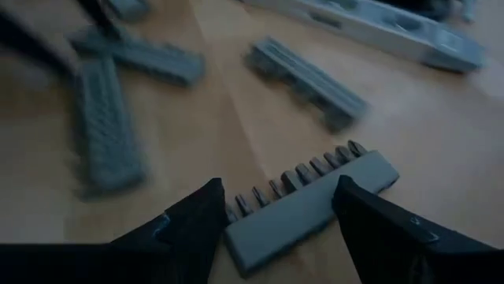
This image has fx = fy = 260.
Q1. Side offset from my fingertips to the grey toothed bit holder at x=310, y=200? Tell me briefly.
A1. 1.3 cm to the right, more or less.

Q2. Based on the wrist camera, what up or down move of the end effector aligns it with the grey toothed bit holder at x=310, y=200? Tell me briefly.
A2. Looks like 0.6 cm down.

